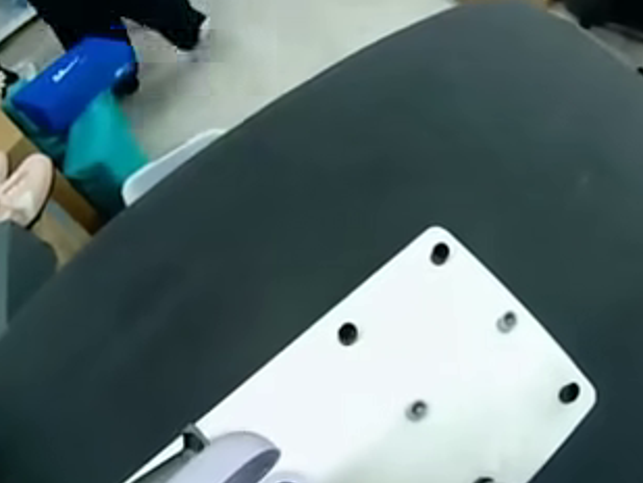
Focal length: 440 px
pixel (x=329, y=280) to pixel (x=171, y=209) dist (cm): 13.8
depth reading for pixel (x=263, y=265) (cm): 29.6
Euclidean pixel (x=263, y=265)–pixel (x=254, y=481) (cm): 20.2
